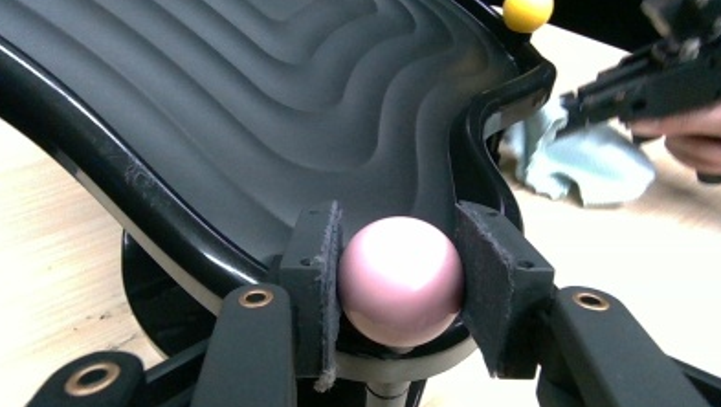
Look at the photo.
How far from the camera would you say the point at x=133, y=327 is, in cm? 23.0 cm
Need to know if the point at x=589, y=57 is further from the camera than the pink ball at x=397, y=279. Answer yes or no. yes
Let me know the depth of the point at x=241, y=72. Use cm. 18.4 cm
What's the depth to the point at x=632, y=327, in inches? 2.4 in
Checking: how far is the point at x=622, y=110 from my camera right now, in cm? 27.3 cm
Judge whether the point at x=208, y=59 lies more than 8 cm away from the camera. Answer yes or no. yes
